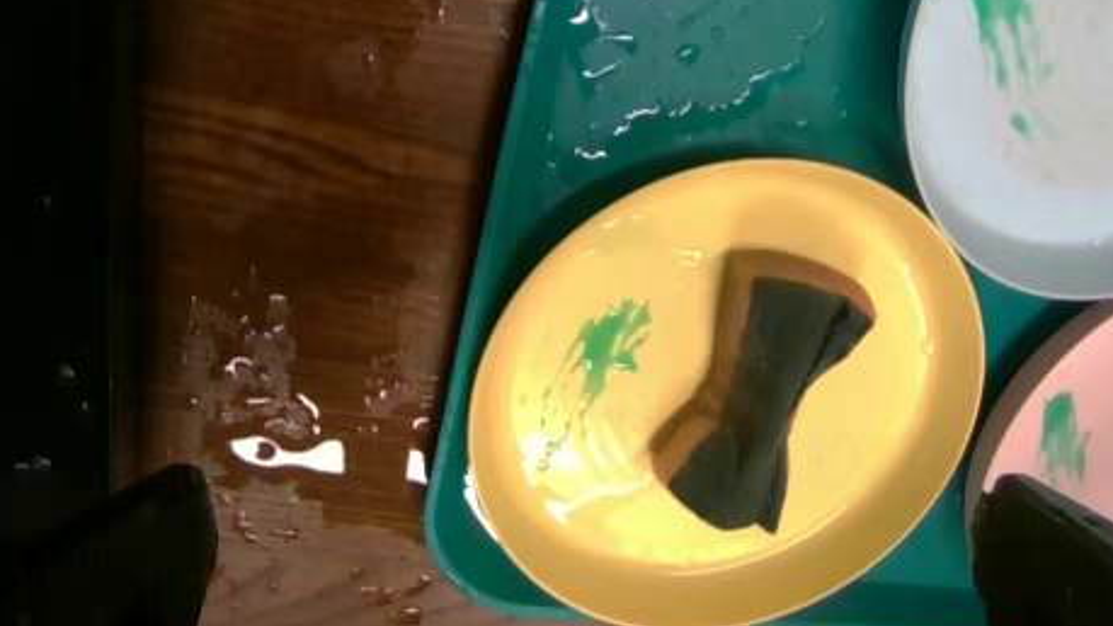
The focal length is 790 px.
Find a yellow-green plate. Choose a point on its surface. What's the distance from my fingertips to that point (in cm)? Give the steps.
Where the fingertips would meet: pixel (589, 509), depth ≈ 9.5 cm
Yellow-green plate: pixel (590, 372), depth ≈ 27.8 cm
Forward = object depth - fingertip depth = 27.8 - 9.5 = 18.3 cm
Right of the fingertips ≈ -0.1 cm
Down from the fingertips ≈ 1.6 cm
Distance = sqrt(forward^2 + right^2 + down^2) = sqrt(18.3^2 + (-0.1)^2 + 1.6^2) = 18.4 cm
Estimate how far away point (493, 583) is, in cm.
29.2
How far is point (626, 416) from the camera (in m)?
0.287
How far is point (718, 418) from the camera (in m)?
0.274
